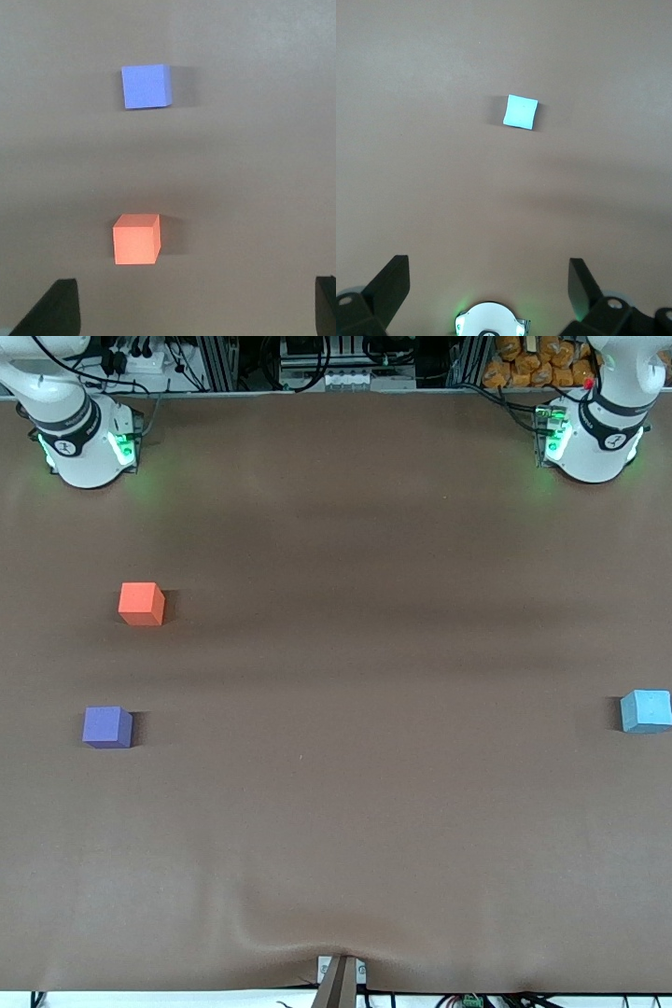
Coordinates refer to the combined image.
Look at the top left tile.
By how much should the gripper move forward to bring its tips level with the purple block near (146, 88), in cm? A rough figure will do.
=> 42 centimeters in the pointing direction.
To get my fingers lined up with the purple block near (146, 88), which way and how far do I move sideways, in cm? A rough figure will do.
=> 10 centimeters left, approximately.
